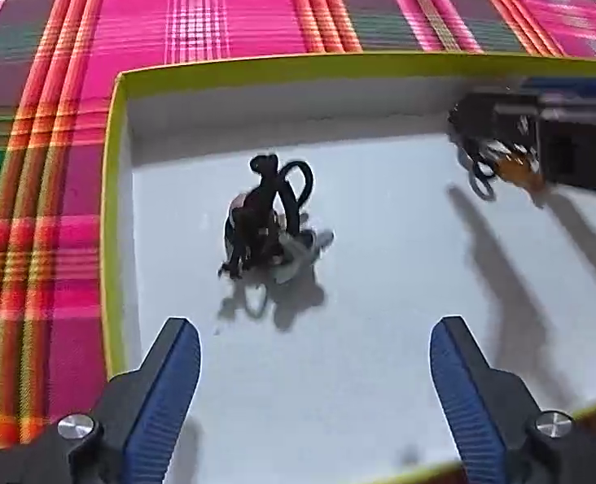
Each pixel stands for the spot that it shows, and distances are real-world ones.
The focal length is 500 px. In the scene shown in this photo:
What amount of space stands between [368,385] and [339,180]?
0.08m

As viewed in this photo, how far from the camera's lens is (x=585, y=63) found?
22.0cm

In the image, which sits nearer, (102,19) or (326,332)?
(326,332)

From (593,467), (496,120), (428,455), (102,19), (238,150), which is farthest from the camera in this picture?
(102,19)

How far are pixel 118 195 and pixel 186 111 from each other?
5.1cm

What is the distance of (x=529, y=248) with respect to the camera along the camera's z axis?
0.19m

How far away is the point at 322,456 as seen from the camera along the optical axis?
0.14 m

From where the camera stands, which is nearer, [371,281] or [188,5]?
[371,281]

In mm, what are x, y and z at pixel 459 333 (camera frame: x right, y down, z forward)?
(36, 21, 107)

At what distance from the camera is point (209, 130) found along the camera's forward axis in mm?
197

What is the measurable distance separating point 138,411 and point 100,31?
21.9cm

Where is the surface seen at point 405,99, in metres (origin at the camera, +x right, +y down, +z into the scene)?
(0.047, -0.062, 0.210)

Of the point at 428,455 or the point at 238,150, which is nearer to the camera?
the point at 428,455

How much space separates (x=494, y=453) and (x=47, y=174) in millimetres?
182

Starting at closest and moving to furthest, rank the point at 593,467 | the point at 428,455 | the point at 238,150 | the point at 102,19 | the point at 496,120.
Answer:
the point at 593,467 < the point at 428,455 < the point at 496,120 < the point at 238,150 < the point at 102,19

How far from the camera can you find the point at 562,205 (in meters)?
0.20

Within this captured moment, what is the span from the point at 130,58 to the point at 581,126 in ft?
0.67

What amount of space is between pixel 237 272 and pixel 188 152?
0.06m

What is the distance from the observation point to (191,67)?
178 millimetres

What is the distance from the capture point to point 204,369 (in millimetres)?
149

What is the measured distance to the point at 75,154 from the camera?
189 mm

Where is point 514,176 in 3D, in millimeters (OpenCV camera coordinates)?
(95, -27, 203)

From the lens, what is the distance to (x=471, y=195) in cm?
19.8
